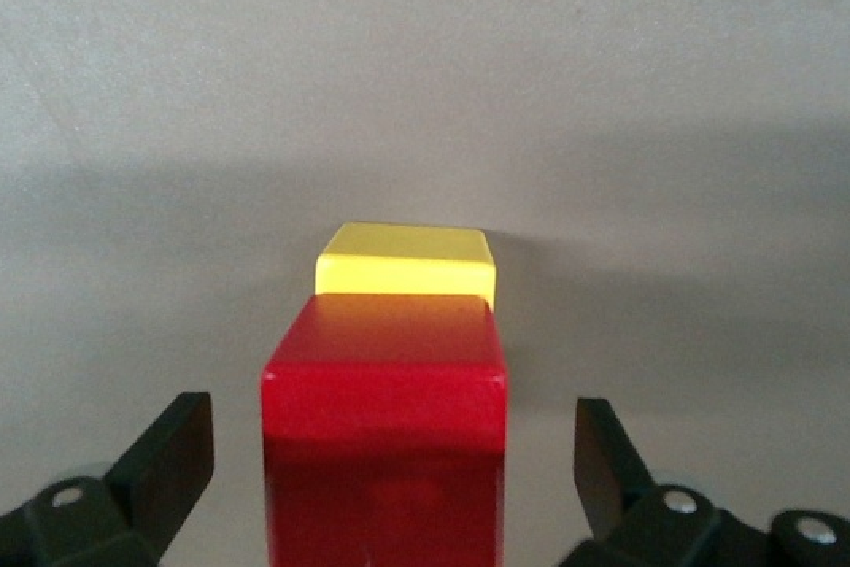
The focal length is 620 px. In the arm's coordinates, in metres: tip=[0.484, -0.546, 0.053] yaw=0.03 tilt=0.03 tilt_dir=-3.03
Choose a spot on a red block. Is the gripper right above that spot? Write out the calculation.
Red block: at (385, 386)
Spot straight below the gripper: (395, 434)
Gap right in the image ≈ 0.002 m
Gap up in the image ≈ 0.027 m
Image right, in the arm's axes = (cos(yaw), sin(yaw)) = (cos(0.03), sin(0.03)) = (1.000, 0.030)
Image up, in the arm's axes = (-sin(yaw), cos(yaw)) = (-0.030, 1.000)
Move = gap right · image right + gap up · image up = 0.002 · (1.000, 0.030) + 0.027 · (-0.030, 1.000) = (0.001, 0.027) m
Target = tip + move = (0.484, -0.546) + (0.001, 0.027) = (0.485, -0.519) m
Distance to move = √(0.001² + 0.027²) = 0.027 m
Lined up (within 0.02 m)? 0.027 ≥ 0.02, so no
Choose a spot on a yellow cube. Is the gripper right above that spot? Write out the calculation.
Yellow cube: at (370, 258)
Spot straight below the gripper: (395, 434)
Gap right in the image ≈ -0.007 m
Gap up in the image ≈ 0.045 m
Image right, in the arm's axes = (cos(yaw), sin(yaw)) = (cos(0.03), sin(0.03)) = (1.000, 0.030)
Image up, in the arm's axes = (-sin(yaw), cos(yaw)) = (-0.030, 1.000)
Move = gap right · image right + gap up · image up = -0.007 · (1.000, 0.030) + 0.045 · (-0.030, 1.000) = (-0.008, 0.045) m
Target = tip + move = (0.484, -0.546) + (-0.008, 0.045) = (0.476, -0.501) m
Distance to move = √((-0.008)² + 0.045²) = 0.046 m
Lined up (within 0.02 m)? 0.046 ≥ 0.02, so no
